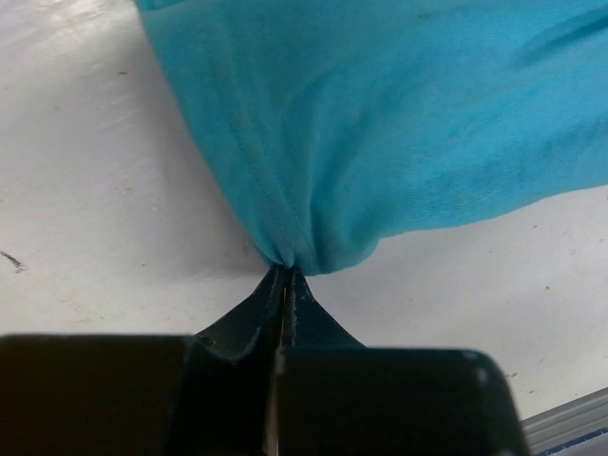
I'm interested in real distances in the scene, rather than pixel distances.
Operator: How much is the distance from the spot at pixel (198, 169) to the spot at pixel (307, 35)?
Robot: approximately 0.052 m
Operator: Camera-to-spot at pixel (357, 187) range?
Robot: approximately 0.135 m
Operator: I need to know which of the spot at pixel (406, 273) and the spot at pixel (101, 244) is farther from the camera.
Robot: the spot at pixel (406, 273)
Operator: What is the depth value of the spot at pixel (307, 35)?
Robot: approximately 0.103 m
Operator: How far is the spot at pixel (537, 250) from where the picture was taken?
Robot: approximately 0.177 m
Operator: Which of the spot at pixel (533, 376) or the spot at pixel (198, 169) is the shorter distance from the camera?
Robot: the spot at pixel (198, 169)
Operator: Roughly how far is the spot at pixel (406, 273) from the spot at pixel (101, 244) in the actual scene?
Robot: approximately 0.124 m
